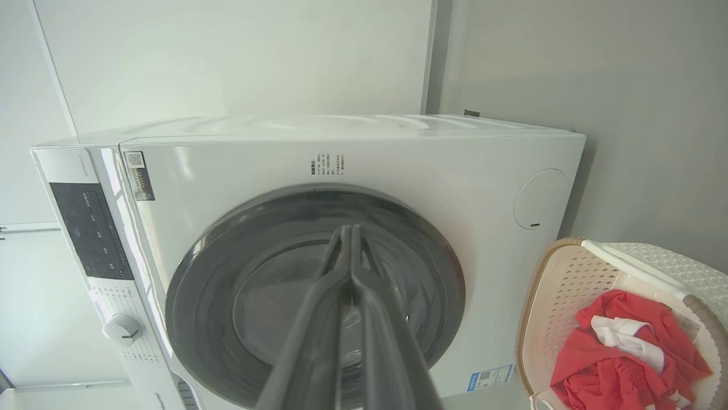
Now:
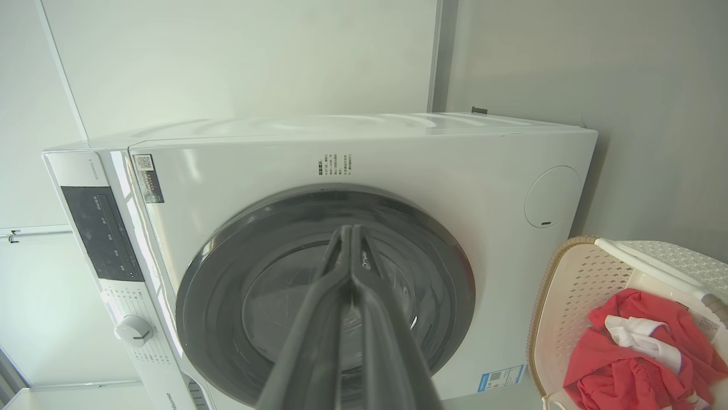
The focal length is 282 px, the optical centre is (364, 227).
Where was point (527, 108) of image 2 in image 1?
[518, 112]
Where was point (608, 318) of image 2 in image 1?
[594, 318]
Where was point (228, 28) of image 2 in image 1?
[222, 26]
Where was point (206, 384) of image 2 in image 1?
[196, 383]
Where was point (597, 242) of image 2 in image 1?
[583, 244]
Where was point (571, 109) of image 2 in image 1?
[561, 113]
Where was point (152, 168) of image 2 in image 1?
[143, 166]
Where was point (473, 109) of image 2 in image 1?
[466, 112]
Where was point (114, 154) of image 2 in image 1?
[104, 150]
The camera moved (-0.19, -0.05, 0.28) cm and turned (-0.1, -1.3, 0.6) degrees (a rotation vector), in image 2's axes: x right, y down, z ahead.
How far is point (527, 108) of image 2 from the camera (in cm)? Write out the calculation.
Match in image 1: (518, 112)
Lens distortion: small
Corrected for the turn = (518, 112) rotated by (0.1, 1.3, -0.6) degrees = (525, 108)
Shift in x = 525 - 527 = -2 px, too small to triangulate
Estimated depth: about 63.3 cm
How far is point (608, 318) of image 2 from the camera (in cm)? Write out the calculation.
Match in image 1: (594, 318)
Lens distortion: too large to triangulate
Estimated depth: about 40.0 cm
